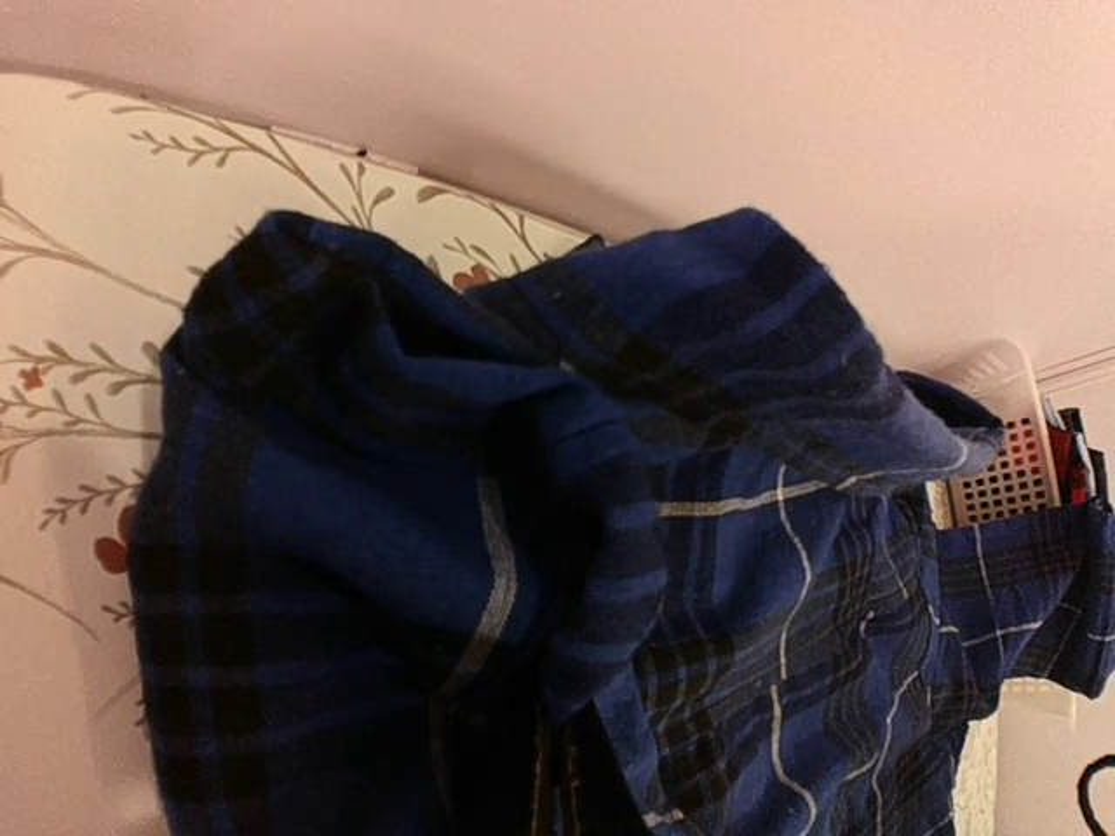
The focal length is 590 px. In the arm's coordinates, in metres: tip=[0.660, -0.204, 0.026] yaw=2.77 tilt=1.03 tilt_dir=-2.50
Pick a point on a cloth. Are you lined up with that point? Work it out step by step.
Cloth: at (560, 549)
Going straight down, the gripper lands at: (484, 699)
Offset right in the image ≈ -0.004 m
Offset up in the image ≈ 0.027 m
Image right, in the arm's axes = (cos(yaw), sin(yaw)) = (cos(2.77), sin(2.77)) = (-0.932, 0.363)
Image up, in the arm's axes = (-sin(yaw), cos(yaw)) = (-0.363, -0.932)
Move = offset right · image right + offset up · image up = -0.004 · (-0.932, 0.363) + 0.027 · (-0.363, -0.932) = (-0.006, -0.027) m
Goal = tip + move = (0.660, -0.204) + (-0.006, -0.027) = (0.654, -0.231) m
Distance to move = √((-0.006)² + (-0.027)²) = 0.028 m
Lined up (within 0.02 m)? 0.028 ≥ 0.02, so no
